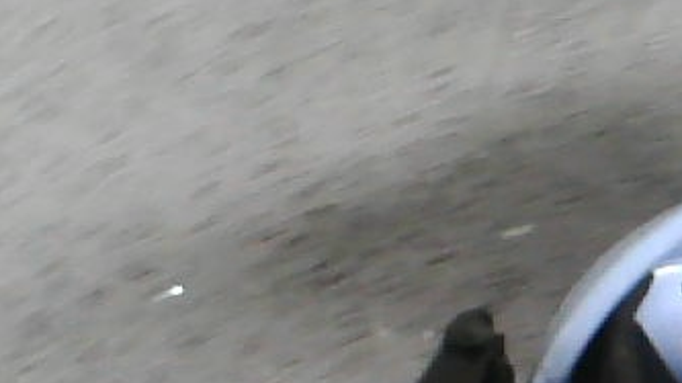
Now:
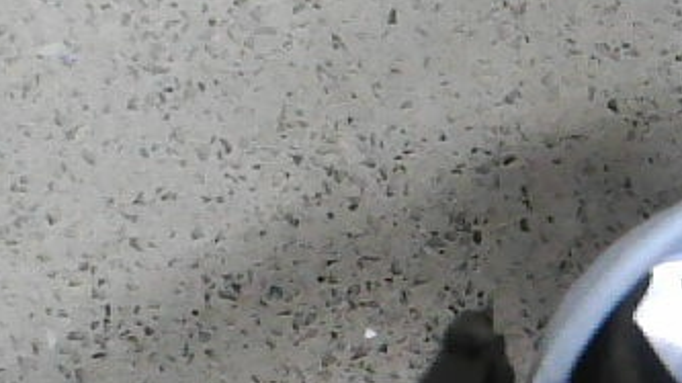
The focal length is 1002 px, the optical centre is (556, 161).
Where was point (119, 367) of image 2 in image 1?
out of view
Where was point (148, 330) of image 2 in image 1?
out of view
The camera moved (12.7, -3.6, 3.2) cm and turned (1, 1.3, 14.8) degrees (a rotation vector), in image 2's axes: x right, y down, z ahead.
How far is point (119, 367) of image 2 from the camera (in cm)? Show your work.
In image 1: out of view, so can't triangulate
Estimated depth: about 20.9 cm
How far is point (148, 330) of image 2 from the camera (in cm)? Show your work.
In image 1: out of view, so can't triangulate
Estimated depth: about 21.1 cm
